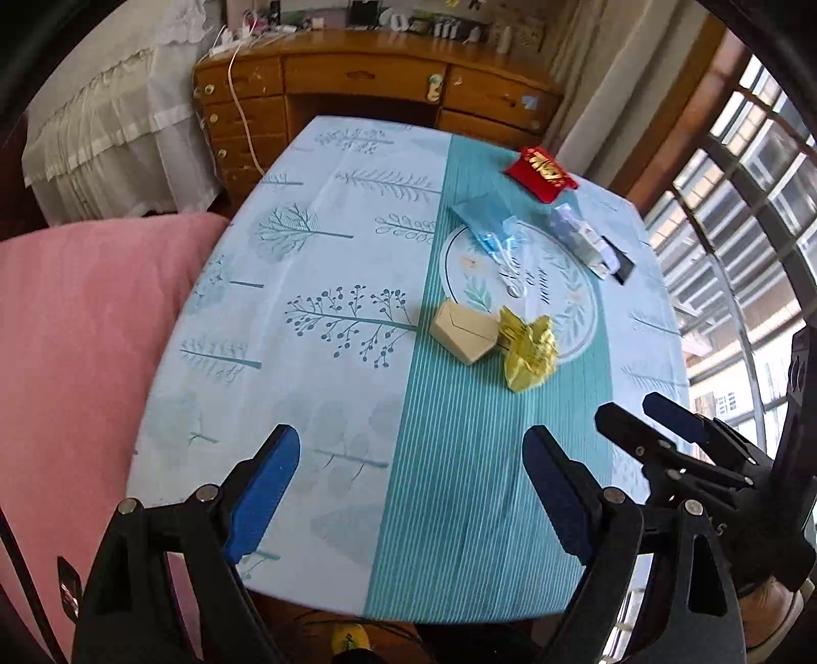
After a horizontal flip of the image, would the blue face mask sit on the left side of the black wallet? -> no
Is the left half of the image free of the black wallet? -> yes
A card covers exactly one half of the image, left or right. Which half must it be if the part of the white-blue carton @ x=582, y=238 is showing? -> left
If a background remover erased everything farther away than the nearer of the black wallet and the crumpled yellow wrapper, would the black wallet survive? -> no
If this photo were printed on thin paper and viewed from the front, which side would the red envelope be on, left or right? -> right
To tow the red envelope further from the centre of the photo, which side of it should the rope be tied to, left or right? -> right
